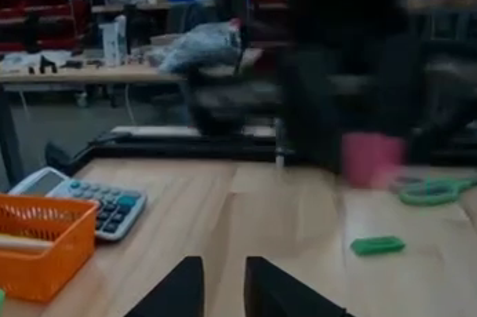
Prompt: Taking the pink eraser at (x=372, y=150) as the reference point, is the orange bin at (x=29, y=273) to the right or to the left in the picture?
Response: left

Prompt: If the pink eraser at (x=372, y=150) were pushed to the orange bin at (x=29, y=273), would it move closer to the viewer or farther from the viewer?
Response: farther

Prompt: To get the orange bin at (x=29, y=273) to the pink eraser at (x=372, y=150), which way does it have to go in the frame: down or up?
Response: up

